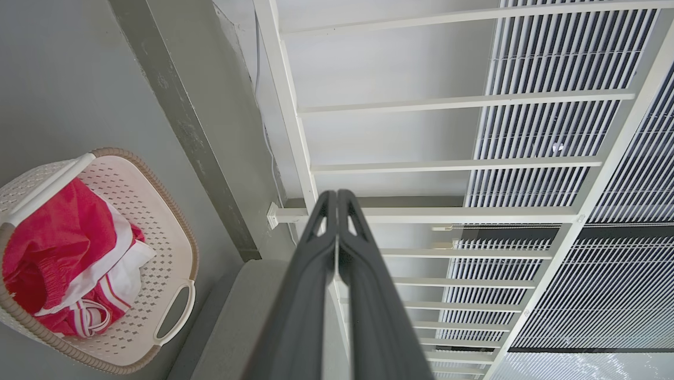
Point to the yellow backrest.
No yellow backrest in view, so I can't say.

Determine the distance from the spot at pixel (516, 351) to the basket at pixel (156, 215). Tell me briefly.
Best guess: 182.3 cm.

